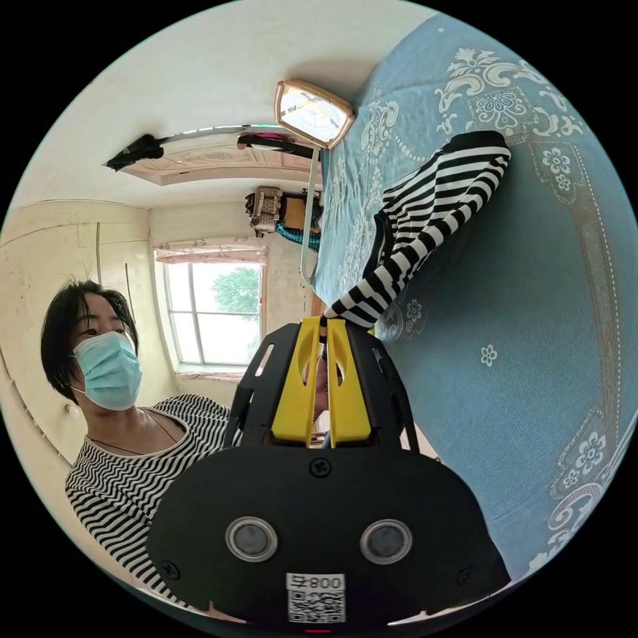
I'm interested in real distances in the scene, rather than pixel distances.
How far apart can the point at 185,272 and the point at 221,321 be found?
58.68 inches

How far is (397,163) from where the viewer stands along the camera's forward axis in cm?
38.8

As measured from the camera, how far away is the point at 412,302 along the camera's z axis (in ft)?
1.33

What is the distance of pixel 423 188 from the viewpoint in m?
0.29

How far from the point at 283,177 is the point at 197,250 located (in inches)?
95.67

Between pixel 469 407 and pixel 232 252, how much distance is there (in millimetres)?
4094

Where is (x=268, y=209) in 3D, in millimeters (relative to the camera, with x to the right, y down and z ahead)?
(-763, -1673, 2375)

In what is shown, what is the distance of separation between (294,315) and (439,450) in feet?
12.92

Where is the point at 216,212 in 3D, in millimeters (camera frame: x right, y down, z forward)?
(-2055, -2177, 2968)

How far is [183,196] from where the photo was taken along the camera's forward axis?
229.3 cm

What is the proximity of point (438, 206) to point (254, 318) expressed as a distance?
451.4 cm

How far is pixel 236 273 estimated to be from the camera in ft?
12.53

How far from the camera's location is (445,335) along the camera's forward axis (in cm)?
30.6

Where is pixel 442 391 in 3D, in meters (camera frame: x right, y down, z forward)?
(0.230, 0.127, 0.301)

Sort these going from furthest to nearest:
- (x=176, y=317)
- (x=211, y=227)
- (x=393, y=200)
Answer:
(x=176, y=317) → (x=211, y=227) → (x=393, y=200)

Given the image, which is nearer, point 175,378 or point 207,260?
point 207,260

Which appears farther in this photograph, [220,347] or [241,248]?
[220,347]

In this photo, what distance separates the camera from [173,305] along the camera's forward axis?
13.040 feet

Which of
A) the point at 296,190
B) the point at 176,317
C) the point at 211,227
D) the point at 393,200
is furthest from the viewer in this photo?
the point at 176,317

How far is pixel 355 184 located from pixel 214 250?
361.2cm

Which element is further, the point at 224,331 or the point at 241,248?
the point at 224,331

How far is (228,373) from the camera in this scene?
15.186 feet

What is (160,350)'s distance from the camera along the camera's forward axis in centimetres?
393.3
